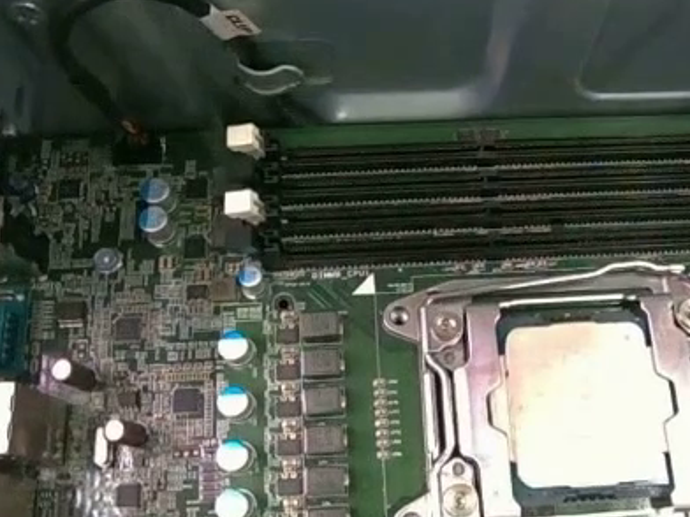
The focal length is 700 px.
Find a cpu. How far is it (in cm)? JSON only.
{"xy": [590, 401], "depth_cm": 18.6}
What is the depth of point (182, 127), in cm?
21.3
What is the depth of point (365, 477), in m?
0.186
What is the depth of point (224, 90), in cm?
19.8
